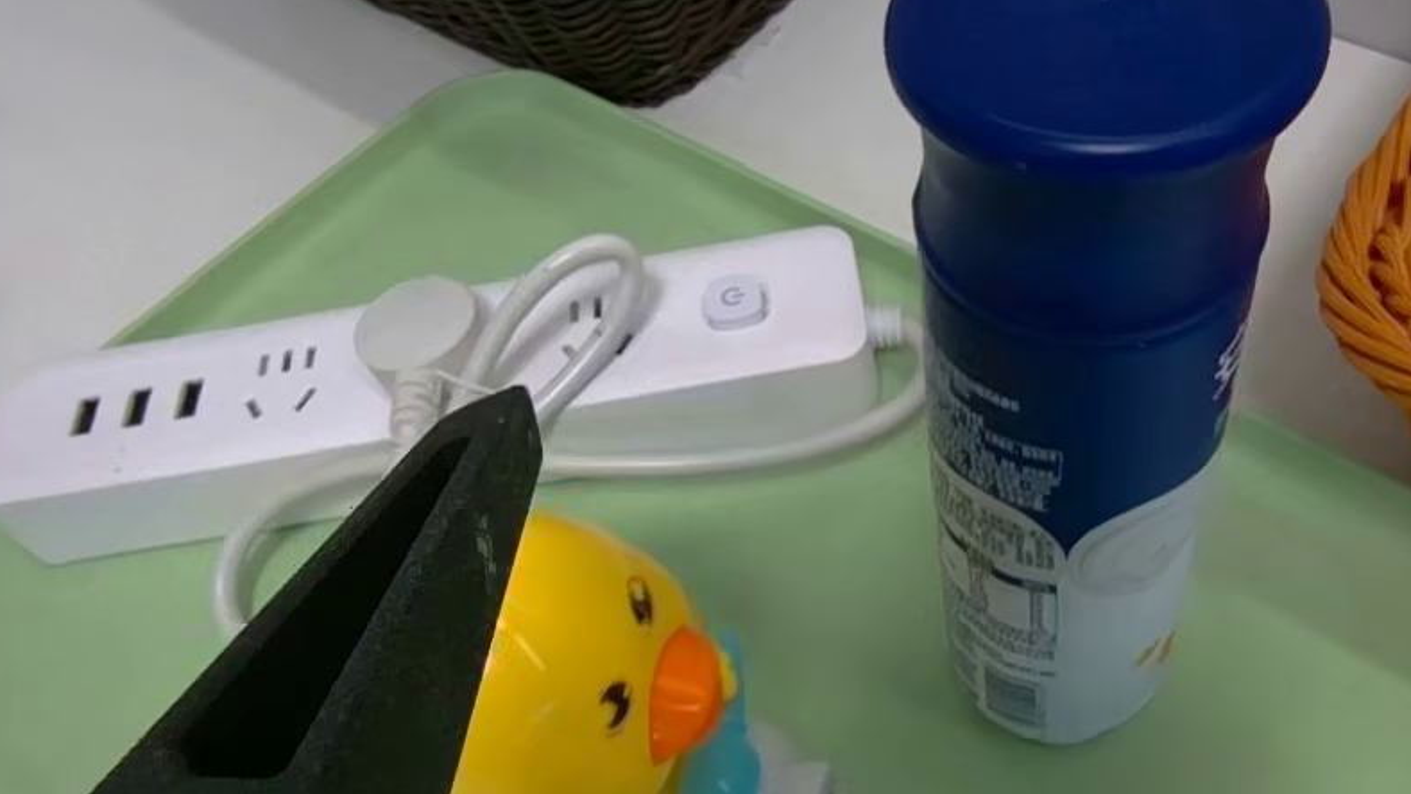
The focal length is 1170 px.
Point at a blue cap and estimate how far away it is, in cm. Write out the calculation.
Position in the image: (1111, 11)
Edges: (885, 31), (1329, 31)
Apparent span = 1329 - 885 = 444 px
Actual span ≈ 4.8 cm
Distance = focal length × actual span / apparent span = 1170 × 4.8 / 444 = 12.6 cm
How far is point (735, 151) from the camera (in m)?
0.387
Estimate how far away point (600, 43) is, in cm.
36.8
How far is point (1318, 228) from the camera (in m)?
0.344
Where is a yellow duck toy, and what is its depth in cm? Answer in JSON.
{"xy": [609, 674], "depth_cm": 16.9}
